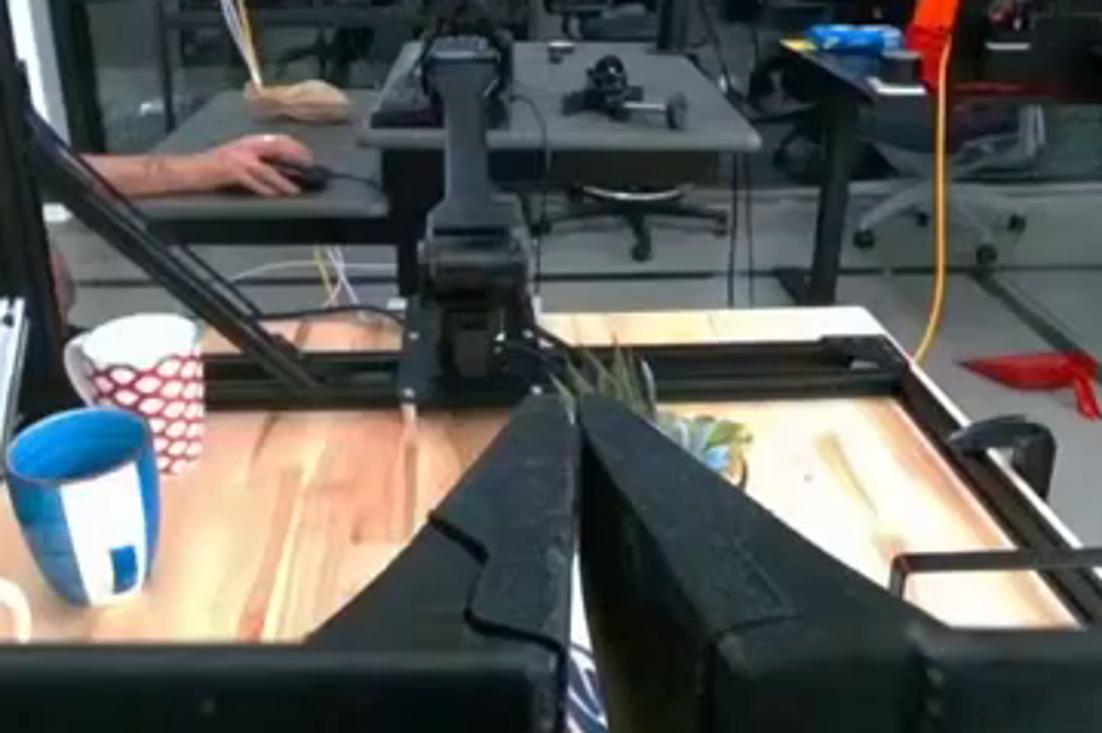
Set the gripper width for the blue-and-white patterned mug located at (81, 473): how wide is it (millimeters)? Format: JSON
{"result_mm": 80}

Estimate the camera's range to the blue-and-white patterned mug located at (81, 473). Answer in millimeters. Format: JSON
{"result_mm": 624}

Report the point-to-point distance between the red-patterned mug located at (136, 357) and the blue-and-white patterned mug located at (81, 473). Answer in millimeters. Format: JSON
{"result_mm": 108}

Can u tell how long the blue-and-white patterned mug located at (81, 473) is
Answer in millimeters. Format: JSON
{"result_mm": 118}

